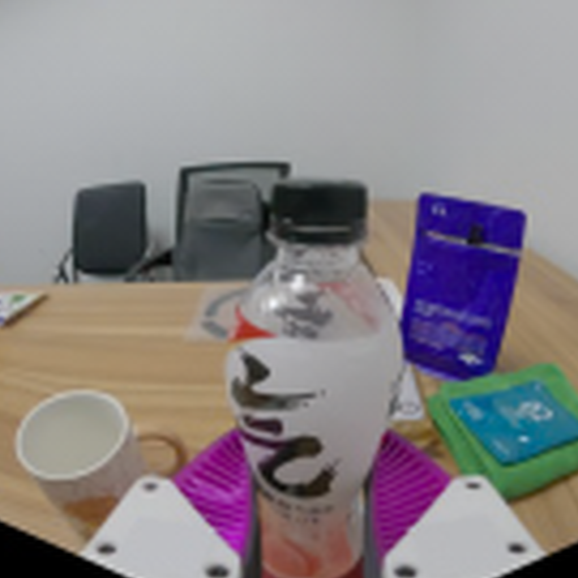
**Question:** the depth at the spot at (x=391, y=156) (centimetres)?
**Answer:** roughly 158 cm

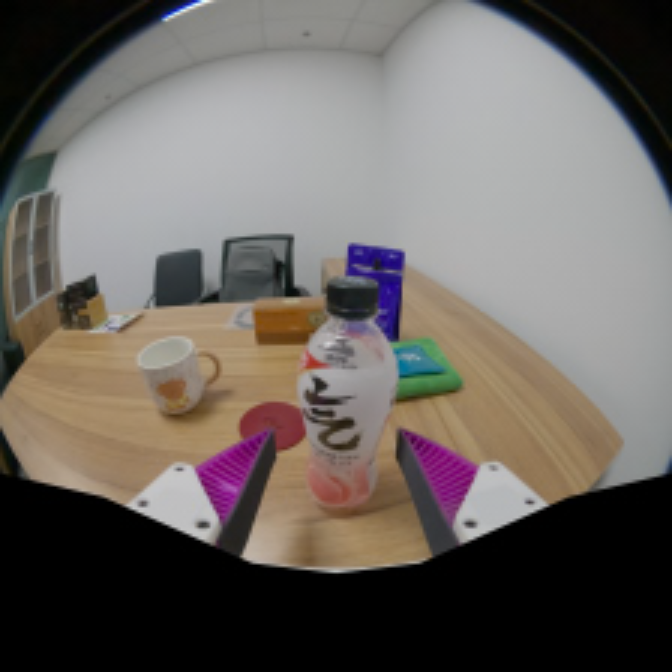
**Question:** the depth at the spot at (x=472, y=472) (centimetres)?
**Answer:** roughly 9 cm

